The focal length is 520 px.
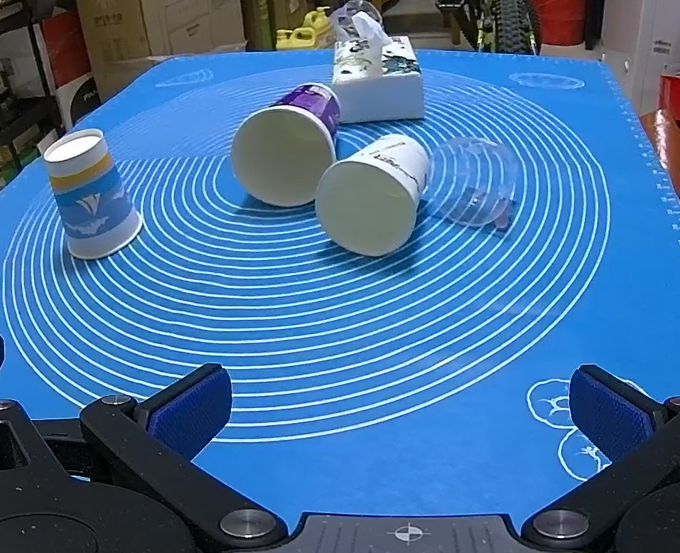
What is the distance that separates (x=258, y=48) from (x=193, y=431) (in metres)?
1.605

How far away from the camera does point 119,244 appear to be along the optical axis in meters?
0.400

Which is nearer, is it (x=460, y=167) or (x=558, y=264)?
(x=558, y=264)

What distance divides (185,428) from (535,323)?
0.237m

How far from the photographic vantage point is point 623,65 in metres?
1.459

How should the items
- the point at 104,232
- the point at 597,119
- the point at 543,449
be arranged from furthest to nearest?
the point at 597,119
the point at 104,232
the point at 543,449

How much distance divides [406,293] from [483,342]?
0.200 ft

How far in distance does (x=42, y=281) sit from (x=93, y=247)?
0.174 ft

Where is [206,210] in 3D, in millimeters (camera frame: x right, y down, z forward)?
(-111, -53, 430)

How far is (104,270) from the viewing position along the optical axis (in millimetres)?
382

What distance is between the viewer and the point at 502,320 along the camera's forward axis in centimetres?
30.2

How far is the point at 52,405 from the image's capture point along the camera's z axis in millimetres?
286

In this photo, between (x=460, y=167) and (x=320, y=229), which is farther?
(x=460, y=167)

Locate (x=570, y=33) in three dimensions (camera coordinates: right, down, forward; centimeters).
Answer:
(97.5, -105.1, 196.6)

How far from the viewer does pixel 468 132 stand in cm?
48.7

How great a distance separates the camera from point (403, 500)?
8.92 inches

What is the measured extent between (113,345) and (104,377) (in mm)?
26

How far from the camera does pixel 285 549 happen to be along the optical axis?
0.181ft

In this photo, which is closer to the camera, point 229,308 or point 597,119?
point 229,308

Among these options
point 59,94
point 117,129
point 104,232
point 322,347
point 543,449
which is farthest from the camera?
point 59,94

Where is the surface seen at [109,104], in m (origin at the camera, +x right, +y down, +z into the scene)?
(-0.328, -0.232, 0.668)

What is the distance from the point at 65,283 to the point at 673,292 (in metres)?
0.436

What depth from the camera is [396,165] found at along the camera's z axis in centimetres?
33.7
